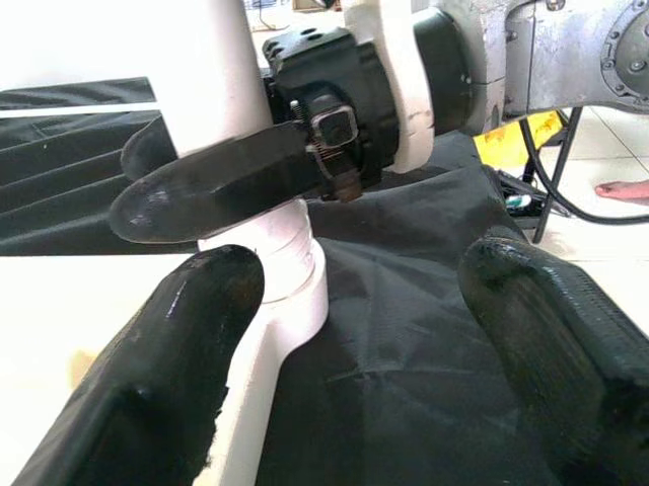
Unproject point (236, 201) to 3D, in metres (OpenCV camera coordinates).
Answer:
(-0.026, -0.011, 0.117)

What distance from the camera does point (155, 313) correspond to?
68mm

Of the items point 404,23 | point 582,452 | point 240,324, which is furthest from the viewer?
point 404,23

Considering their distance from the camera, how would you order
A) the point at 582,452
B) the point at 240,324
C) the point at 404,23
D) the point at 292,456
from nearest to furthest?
the point at 582,452 < the point at 240,324 < the point at 404,23 < the point at 292,456

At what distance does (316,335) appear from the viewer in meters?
0.245

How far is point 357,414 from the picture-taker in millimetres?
204

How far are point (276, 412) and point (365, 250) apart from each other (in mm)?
130

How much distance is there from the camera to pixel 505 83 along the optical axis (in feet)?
0.463

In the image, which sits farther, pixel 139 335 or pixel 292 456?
pixel 292 456

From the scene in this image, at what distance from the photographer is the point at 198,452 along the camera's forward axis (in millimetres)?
69

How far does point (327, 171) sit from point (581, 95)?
0.321ft

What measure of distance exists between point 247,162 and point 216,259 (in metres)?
0.039

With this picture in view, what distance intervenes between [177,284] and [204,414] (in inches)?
0.91

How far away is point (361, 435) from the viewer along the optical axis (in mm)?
195

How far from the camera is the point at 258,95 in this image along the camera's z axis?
133 mm

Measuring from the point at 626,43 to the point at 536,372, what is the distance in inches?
4.98

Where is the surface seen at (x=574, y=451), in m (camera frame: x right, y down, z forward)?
(0.038, 0.032, 0.063)

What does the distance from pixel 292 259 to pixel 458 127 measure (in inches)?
3.92

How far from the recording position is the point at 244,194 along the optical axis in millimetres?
117

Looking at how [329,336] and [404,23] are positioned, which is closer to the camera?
[404,23]

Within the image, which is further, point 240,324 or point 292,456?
point 292,456

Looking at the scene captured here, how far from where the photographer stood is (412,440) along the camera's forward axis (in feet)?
0.628

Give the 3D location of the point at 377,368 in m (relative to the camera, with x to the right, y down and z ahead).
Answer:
(0.026, 0.068, 0.222)
